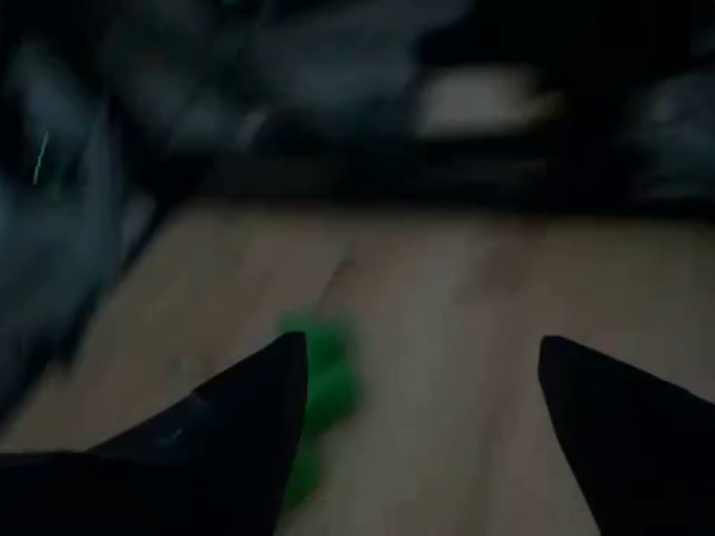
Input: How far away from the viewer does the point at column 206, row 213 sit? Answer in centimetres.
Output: 47.0 centimetres
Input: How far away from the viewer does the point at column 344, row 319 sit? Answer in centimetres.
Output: 32.5 centimetres
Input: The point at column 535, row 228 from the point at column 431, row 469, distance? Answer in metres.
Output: 0.172 metres
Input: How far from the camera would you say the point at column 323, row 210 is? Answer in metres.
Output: 0.409 metres
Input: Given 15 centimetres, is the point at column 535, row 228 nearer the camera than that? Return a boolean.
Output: false
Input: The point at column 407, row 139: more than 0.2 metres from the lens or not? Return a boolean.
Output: true
